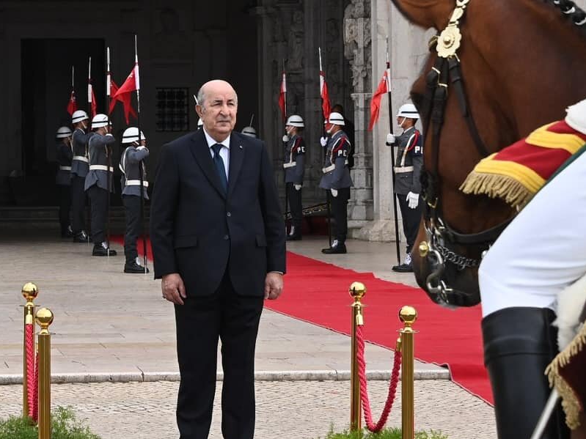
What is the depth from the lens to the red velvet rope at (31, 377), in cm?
692.2
